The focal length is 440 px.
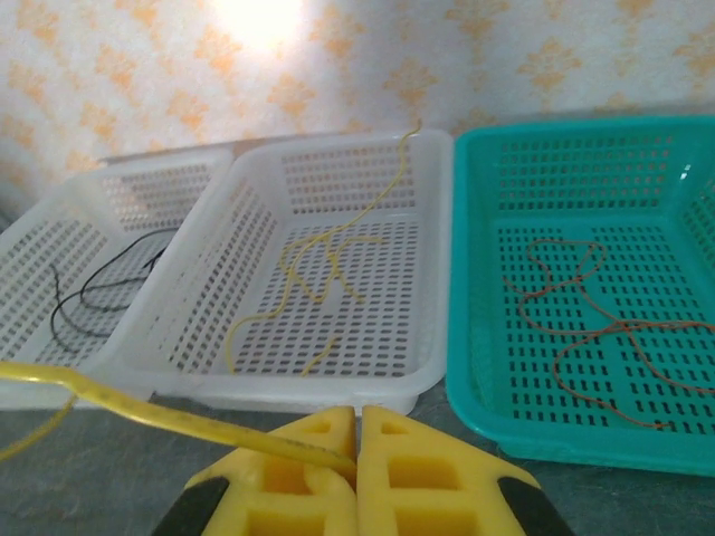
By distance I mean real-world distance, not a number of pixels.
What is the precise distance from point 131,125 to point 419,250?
42.3cm

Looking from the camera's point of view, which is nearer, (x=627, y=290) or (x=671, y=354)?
(x=671, y=354)

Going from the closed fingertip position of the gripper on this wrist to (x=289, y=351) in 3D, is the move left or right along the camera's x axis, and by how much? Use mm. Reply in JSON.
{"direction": "left", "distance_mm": 71}

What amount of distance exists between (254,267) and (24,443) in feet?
0.90

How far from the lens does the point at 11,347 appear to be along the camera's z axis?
0.48m

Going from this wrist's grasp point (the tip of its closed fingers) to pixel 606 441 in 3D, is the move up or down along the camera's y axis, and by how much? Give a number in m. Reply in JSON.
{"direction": "down", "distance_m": 0.054}

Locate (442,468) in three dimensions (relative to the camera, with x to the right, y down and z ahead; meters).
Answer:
(0.013, 0.033, 0.071)

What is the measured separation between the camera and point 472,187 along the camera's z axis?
43.4 centimetres

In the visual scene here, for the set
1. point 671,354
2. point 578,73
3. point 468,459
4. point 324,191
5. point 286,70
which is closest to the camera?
point 468,459

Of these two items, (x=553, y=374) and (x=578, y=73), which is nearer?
(x=553, y=374)

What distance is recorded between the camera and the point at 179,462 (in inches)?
14.63

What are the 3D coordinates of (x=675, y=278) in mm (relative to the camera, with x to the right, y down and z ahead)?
(297, 13, 409)

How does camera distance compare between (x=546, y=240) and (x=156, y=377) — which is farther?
(x=546, y=240)

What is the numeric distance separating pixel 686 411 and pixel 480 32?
380mm

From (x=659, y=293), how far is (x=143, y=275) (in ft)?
1.91

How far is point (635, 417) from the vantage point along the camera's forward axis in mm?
323

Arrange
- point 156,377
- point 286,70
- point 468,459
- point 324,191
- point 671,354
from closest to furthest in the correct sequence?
point 468,459
point 156,377
point 671,354
point 286,70
point 324,191

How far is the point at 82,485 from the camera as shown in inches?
14.67

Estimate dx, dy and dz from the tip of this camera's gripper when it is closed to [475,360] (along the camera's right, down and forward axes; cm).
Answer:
(7.7, 3.0, 20.3)

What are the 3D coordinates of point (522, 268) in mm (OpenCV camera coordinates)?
(167, 4, 454)

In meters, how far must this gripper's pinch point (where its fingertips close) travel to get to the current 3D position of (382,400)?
0.18

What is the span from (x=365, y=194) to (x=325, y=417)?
48.8cm

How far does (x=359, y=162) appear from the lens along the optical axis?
1.760 ft

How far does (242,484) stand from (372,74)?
48.5 centimetres

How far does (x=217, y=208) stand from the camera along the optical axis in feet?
1.56

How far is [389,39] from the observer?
17.90 inches

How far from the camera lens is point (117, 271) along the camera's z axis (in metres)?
0.58
